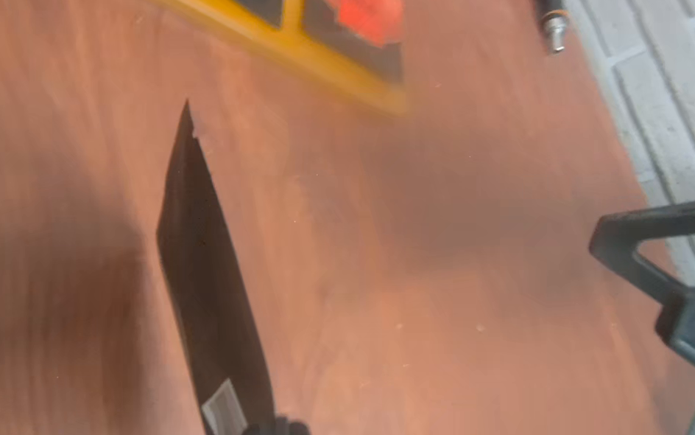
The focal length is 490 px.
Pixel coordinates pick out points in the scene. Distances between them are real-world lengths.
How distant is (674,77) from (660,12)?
7.8 centimetres

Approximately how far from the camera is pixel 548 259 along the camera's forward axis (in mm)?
425

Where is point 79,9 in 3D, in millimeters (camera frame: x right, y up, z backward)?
(-112, 81, -185)

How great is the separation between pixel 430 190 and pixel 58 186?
8.97 inches

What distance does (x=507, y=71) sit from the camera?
47.7cm

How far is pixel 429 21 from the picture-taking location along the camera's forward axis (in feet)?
1.307

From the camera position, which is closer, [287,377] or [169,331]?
[169,331]

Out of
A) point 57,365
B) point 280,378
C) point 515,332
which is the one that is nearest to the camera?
point 57,365

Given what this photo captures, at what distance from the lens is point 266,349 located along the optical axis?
213mm

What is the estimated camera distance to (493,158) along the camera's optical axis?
40.6 centimetres

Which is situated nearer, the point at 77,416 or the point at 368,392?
the point at 77,416

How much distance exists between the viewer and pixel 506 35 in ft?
1.653

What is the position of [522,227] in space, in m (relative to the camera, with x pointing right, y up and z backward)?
(0.130, -0.005, -0.408)

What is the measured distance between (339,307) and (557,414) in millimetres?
200

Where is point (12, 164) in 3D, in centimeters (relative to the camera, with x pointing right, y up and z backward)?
(-11.6, 1.7, -15.5)

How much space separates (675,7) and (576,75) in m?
0.165

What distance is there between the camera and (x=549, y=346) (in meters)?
0.385

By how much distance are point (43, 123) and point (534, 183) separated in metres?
0.388

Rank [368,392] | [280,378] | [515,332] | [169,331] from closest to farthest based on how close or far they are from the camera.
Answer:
[169,331] < [280,378] < [368,392] < [515,332]

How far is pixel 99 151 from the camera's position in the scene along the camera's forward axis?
0.178 meters

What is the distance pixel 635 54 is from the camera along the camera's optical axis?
2.262ft

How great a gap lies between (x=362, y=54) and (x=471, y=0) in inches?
9.06

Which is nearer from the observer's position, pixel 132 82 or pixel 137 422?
pixel 137 422
